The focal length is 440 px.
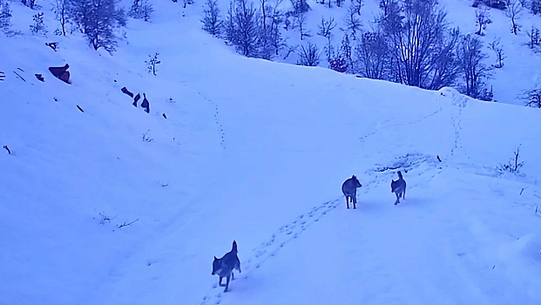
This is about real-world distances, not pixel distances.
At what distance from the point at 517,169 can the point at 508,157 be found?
42.9 inches

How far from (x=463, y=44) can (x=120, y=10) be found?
3120 cm

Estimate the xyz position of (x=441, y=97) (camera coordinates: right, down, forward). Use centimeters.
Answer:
(765, -248, 1987)

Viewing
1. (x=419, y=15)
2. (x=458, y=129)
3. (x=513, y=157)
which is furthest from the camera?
(x=419, y=15)

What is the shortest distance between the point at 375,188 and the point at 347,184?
75.5 inches

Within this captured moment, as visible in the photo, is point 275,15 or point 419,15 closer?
point 419,15

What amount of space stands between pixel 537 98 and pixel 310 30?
25.5 meters

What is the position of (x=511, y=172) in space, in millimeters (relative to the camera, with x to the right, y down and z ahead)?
(6204, 524, 11489)

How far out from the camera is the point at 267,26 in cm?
5155

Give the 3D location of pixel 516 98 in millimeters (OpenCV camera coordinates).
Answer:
(21303, -4658, 38634)

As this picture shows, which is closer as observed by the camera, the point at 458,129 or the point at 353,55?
the point at 458,129

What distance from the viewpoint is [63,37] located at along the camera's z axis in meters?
18.2

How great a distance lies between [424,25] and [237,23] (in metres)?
18.3

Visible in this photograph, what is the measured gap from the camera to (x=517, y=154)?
12.8m

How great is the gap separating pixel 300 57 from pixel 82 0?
26.7m

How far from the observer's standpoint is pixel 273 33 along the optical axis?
49312mm

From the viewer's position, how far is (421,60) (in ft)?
98.5

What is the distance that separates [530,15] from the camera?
53941 millimetres

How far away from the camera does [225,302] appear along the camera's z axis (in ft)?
19.2

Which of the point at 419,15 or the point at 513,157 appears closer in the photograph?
the point at 513,157

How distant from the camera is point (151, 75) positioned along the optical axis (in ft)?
71.4

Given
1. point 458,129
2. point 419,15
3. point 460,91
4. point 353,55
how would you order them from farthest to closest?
point 353,55 > point 460,91 > point 419,15 > point 458,129

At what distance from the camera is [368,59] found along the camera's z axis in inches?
1478
